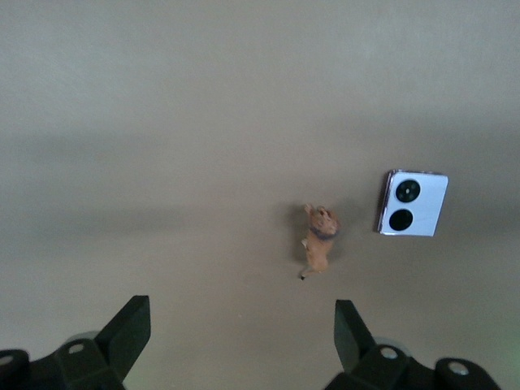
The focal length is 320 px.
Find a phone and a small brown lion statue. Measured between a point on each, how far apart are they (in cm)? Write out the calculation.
Phone: pixel (414, 194), depth ≈ 40.1 cm
Small brown lion statue: pixel (323, 223), depth ≈ 34.7 cm
Difference across the image ≈ 13.1 cm
Depth difference = 40.1 − 34.7 = 5.4 cm
Total distance = √(difference across the image² + depth difference²) = √(13.1² + 5.4²) = 14.2 cm
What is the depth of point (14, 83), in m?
0.348
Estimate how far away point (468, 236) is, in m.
0.439
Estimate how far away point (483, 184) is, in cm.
41.4
